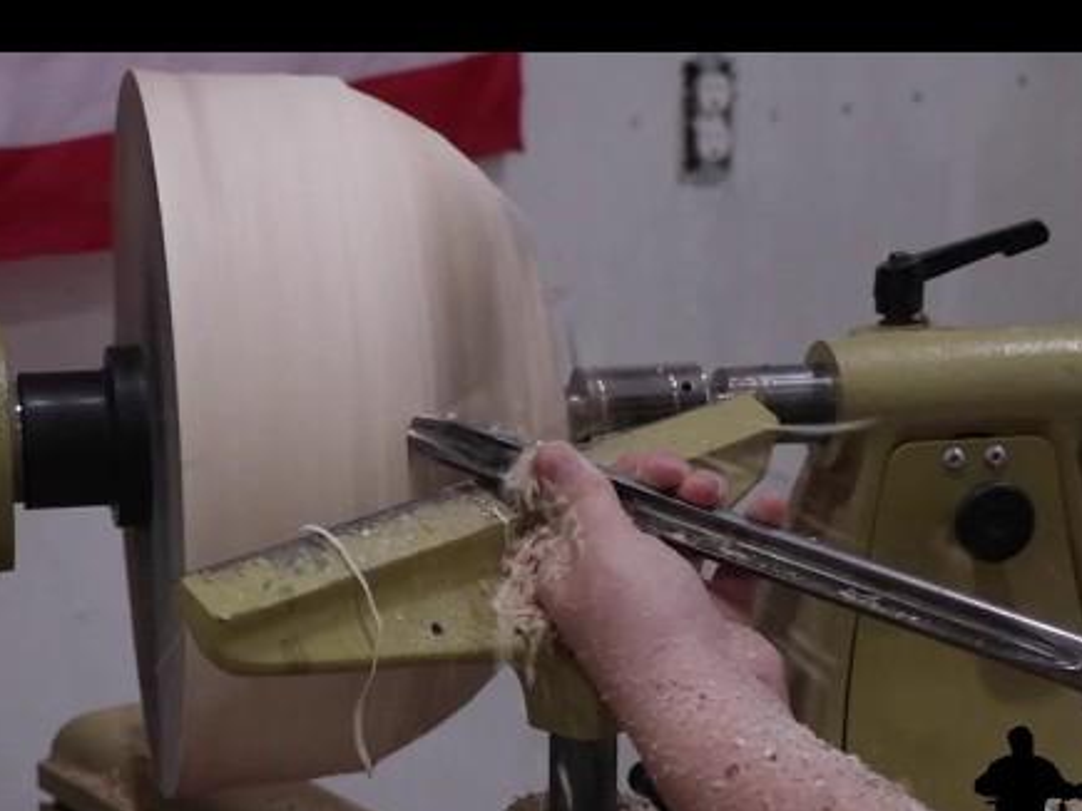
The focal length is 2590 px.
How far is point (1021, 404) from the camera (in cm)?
145.6
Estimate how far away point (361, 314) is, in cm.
134.6
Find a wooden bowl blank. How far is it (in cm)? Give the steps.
Location: (304, 376)
Edges: (269, 779), (324, 78)
Size in the image = √((324 - 269)² + (779 - 78)²) = 703 px
Physical size ≈ 37.0 cm
Distance from the camera = focal length × physical size / size in the image = 2590 × 37.0 / 703 = 136.3 cm
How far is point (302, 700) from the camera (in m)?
1.381
